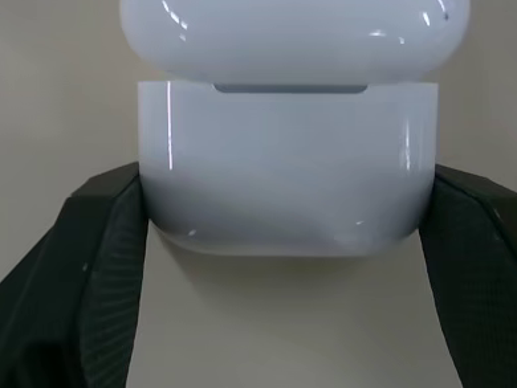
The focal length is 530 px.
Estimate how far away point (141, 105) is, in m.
0.085
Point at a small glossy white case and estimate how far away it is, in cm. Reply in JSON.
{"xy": [292, 146], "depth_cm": 8.3}
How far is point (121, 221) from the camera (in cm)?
7.7
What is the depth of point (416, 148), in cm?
8.3
